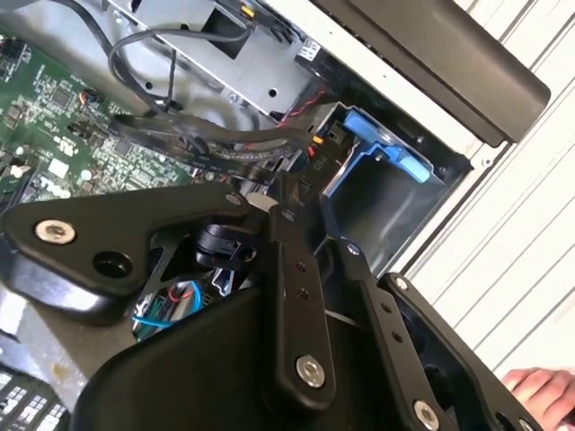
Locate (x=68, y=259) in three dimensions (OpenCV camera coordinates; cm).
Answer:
(-4.0, 0.8, 6.4)

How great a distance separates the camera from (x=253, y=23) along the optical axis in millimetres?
191

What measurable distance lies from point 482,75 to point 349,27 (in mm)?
60

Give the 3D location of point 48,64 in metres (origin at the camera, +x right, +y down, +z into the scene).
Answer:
(-0.185, -0.117, 0.274)

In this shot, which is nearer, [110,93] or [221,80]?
[221,80]

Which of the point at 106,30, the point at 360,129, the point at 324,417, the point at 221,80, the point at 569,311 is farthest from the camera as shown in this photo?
the point at 569,311

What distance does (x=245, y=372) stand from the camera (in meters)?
0.068

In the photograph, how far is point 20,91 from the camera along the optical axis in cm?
27.8

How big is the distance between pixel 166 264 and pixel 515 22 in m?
0.344

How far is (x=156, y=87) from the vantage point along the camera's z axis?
29.2 centimetres

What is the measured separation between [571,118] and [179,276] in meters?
0.375

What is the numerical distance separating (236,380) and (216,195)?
0.059m

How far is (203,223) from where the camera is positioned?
10.0 cm

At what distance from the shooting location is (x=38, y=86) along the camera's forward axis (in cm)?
27.8

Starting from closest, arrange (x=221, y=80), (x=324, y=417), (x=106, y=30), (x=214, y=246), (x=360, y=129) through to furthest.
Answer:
(x=324, y=417)
(x=214, y=246)
(x=360, y=129)
(x=221, y=80)
(x=106, y=30)

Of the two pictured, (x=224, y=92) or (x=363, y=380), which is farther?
(x=224, y=92)

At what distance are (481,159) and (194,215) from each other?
0.130 m

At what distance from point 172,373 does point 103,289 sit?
19 millimetres

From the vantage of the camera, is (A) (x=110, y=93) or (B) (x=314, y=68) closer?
(B) (x=314, y=68)

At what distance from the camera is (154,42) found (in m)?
0.283

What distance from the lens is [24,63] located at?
0.273 metres

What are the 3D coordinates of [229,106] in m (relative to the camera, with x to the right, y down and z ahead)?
(-0.048, -0.090, 0.298)

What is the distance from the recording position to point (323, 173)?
174 millimetres
